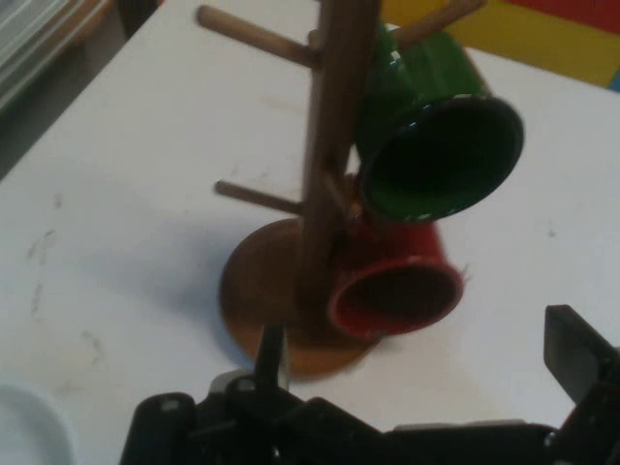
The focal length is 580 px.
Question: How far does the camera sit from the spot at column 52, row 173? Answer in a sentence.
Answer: From the lens, the spot at column 52, row 173 is about 573 mm away.

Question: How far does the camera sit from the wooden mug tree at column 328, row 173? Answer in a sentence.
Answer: From the lens, the wooden mug tree at column 328, row 173 is about 335 mm away.

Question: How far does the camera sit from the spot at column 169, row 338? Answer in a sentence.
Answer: From the lens, the spot at column 169, row 338 is about 491 mm away.

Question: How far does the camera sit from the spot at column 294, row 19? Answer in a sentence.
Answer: From the lens, the spot at column 294, row 19 is about 711 mm away.

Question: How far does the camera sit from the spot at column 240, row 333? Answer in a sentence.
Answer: From the lens, the spot at column 240, row 333 is about 484 mm away.

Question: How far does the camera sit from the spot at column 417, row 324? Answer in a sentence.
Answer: From the lens, the spot at column 417, row 324 is about 457 mm away.

